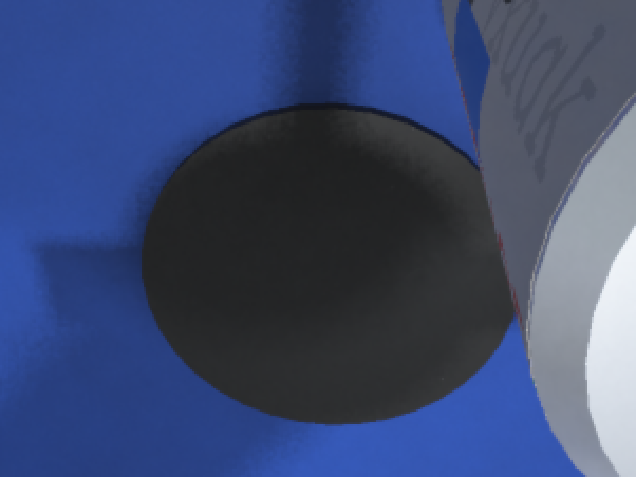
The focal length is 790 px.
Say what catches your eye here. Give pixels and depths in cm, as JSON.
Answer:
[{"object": "coaster", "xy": [328, 264], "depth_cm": 20.3}]

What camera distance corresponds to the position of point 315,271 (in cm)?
20.4

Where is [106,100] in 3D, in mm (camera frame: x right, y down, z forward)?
(-50, -33, 188)

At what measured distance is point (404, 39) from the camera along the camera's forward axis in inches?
6.88

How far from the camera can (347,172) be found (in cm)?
18.8

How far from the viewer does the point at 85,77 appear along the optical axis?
185mm

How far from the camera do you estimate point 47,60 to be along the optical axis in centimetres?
18.4

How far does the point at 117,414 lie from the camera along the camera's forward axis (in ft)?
0.788

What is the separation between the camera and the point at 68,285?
217 millimetres

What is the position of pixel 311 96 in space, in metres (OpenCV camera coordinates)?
(-0.001, -0.033, 0.183)

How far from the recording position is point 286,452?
244mm
